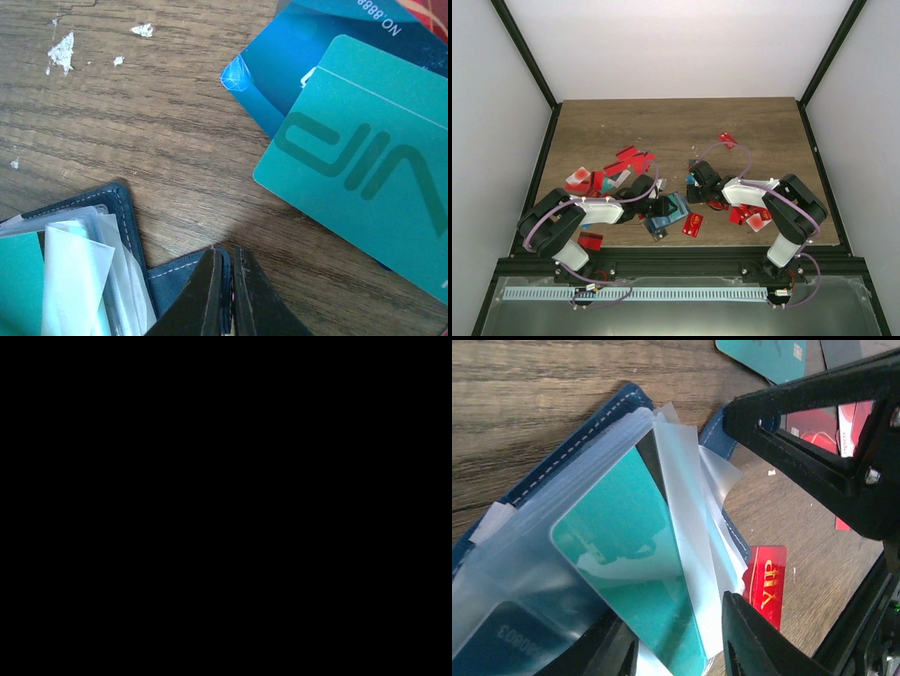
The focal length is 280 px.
Measured at the fingertips, my distance to the teal card at 634,570 is 2.8 cm.
